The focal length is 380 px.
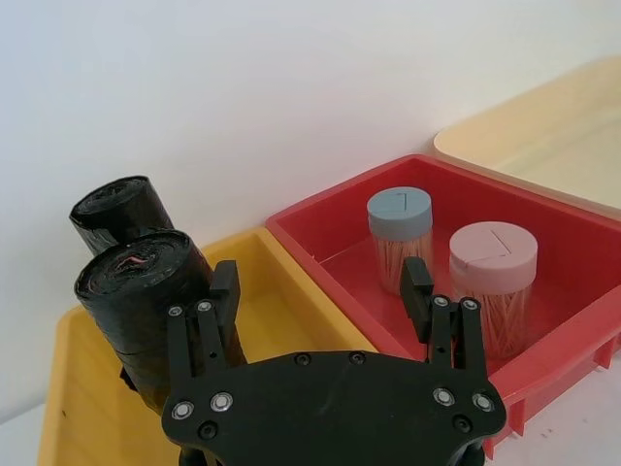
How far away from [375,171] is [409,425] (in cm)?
31.9

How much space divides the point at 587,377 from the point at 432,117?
11.15 inches

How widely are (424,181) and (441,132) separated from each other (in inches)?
2.95

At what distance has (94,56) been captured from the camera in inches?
10.30

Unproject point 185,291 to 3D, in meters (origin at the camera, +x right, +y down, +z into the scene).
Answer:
(-0.049, 0.023, 0.151)

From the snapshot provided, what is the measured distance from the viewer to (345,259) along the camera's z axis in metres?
0.397

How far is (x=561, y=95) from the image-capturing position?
1.672 feet

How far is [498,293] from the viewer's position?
231 millimetres

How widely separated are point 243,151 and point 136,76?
0.319 ft

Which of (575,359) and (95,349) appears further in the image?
(95,349)

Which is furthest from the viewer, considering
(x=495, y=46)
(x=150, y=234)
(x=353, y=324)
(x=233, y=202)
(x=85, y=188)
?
(x=495, y=46)

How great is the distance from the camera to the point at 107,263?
16.0cm

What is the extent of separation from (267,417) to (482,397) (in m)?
0.060

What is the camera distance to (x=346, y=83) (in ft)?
1.158

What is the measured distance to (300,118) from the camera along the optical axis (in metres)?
0.342

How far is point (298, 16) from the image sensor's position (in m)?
0.315

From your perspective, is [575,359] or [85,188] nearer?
[575,359]

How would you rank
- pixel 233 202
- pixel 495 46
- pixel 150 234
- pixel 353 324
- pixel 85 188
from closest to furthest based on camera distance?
1. pixel 150 234
2. pixel 353 324
3. pixel 85 188
4. pixel 233 202
5. pixel 495 46

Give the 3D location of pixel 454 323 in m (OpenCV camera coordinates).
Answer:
(0.055, 0.034, 0.145)

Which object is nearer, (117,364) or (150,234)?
(150,234)

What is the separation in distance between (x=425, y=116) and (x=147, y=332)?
1.202ft

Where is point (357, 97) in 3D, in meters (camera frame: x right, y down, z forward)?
(0.046, -0.130, 0.363)

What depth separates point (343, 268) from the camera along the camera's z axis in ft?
1.267
